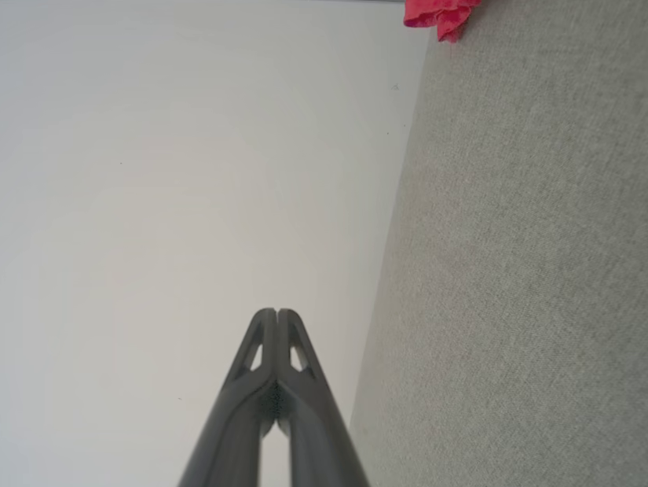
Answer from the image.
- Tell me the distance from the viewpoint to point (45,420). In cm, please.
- 57.7 cm
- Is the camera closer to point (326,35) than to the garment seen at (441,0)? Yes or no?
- no
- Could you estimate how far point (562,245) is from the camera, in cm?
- 17.4 cm
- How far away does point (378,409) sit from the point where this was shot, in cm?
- 41.3 cm
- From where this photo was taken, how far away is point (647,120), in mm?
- 140 mm
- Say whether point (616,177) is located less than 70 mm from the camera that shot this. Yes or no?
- no
